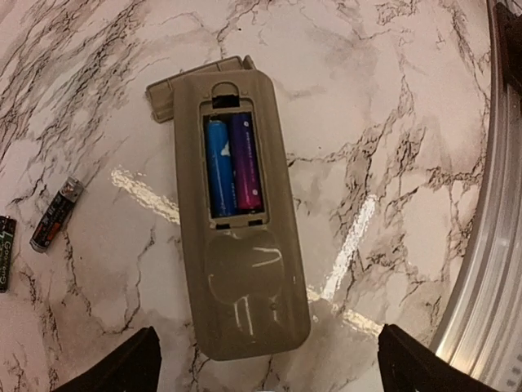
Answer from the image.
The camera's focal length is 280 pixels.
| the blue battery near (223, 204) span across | 1 cm |
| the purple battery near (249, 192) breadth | 1 cm |
